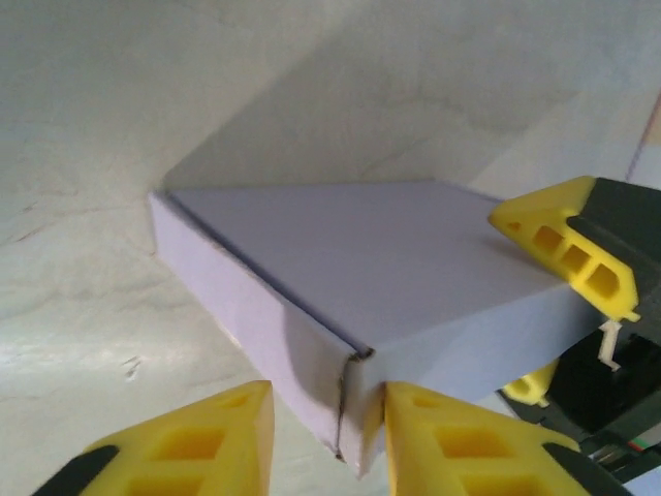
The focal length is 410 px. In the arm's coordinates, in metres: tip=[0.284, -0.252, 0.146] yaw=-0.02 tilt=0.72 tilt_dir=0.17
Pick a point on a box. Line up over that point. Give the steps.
Box: pixel (347, 288)
Going straight down, the gripper lands at: (325, 401)
Error right in the image: about 0.021 m
Error up in the image: about 0.017 m
Image right, in the arm's axes = (cos(yaw), sin(yaw)) = (cos(-0.02), sin(-0.02)) = (1.000, -0.020)
Image up, in the arm's axes = (-sin(yaw), cos(yaw)) = (0.020, 1.000)
Move = error right * image right + error up * image up = 0.021 * (1.000, -0.020) + 0.017 * (0.020, 1.000) = (0.021, 0.017) m
Target = tip + move = (0.284, -0.252) + (0.021, 0.017) = (0.305, -0.235) m
Distance to move = sqrt(0.021^2 + 0.017^2) = 0.027 m
Lined up to begin with (within 0.02 m)? 0.027 >= 0.02, so no
